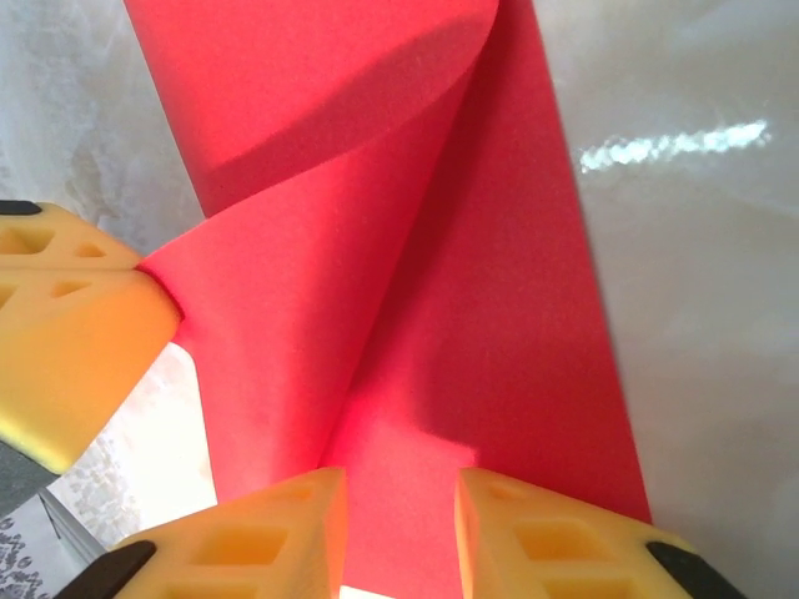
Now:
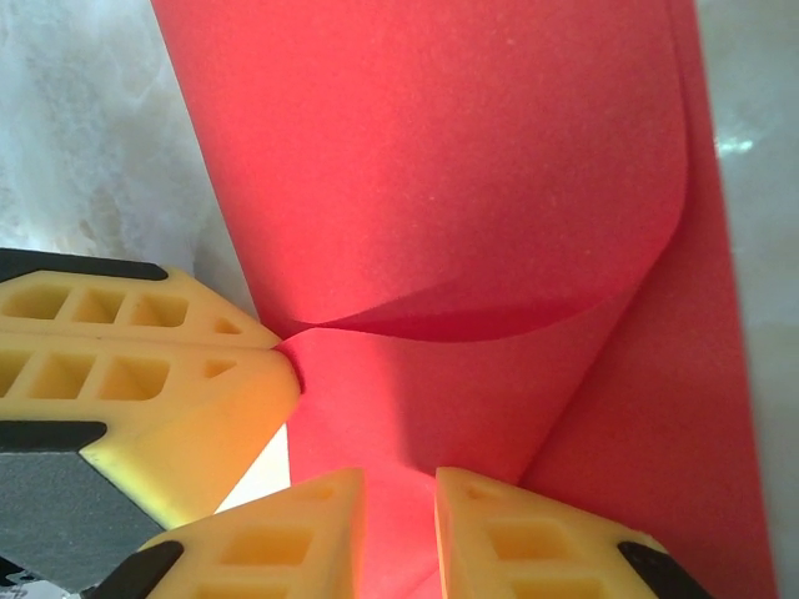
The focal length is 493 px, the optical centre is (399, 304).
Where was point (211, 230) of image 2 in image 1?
[172, 164]
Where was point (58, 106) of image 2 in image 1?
[39, 72]
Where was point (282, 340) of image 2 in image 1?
moved
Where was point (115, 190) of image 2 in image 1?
[92, 145]
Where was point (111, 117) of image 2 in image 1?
[84, 73]
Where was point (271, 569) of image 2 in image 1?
on the gripper
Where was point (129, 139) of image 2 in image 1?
[100, 91]
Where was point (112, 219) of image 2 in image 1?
[92, 174]
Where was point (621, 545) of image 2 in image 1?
on the gripper
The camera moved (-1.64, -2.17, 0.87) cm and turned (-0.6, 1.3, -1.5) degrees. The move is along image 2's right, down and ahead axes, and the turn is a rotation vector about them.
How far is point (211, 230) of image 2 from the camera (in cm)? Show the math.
Same point in image 1: (172, 164)
Lens distortion: small
With the camera's turn undone = (172, 164) rotated by (0.6, -1.3, 1.5) degrees = (161, 151)
Disparity in y = 151 − 230 = -79 px
Pixels from centre = 151 − 304 = -153 px
Depth = (focal length × move down − pixels from centre × move ahead) ÷ disparity = (493 × (-2.17) − (-153) × 0.87) ÷ (-79) = (-1069.81 − (-133.11)) ÷ (-79) = -936.7 ÷ (-79) = 11.9 cm
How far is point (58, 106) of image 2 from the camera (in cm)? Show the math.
Same point in image 1: (39, 72)
Lens distortion: small
With the camera's turn undone = (39, 72) rotated by (0.6, -1.3, 1.5) degrees = (26, 52)
Disparity in y = 52 − 106 = -54 px
Pixels from centre = 52 − 304 = -252 px
Depth = (focal length × move down − pixels from centre × move ahead) ÷ disparity = (493 × (-2.17) − (-252) × 0.87) ÷ (-54) = (-1069.81 − (-219.24)) ÷ (-54) = -850.57 ÷ (-54) = 15.8 cm
